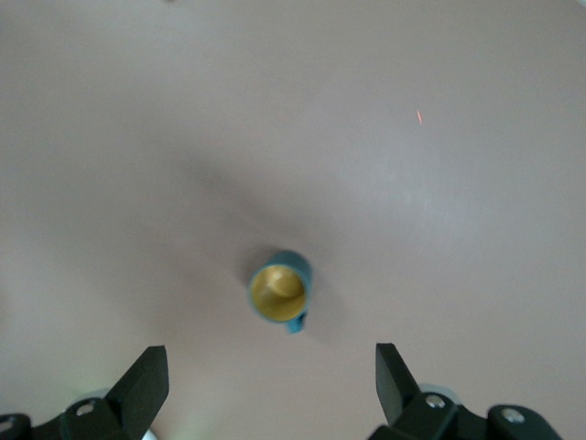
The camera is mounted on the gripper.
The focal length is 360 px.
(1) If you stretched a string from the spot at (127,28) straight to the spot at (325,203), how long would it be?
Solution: About 40.5 cm
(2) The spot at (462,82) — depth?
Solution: About 48.0 cm
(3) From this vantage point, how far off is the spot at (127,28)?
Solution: About 53.9 cm
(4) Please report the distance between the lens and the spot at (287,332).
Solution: About 56.1 cm
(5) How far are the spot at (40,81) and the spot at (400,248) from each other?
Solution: About 62.9 cm
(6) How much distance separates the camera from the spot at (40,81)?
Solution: About 56.9 cm
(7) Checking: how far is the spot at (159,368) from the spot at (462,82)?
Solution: About 50.7 cm
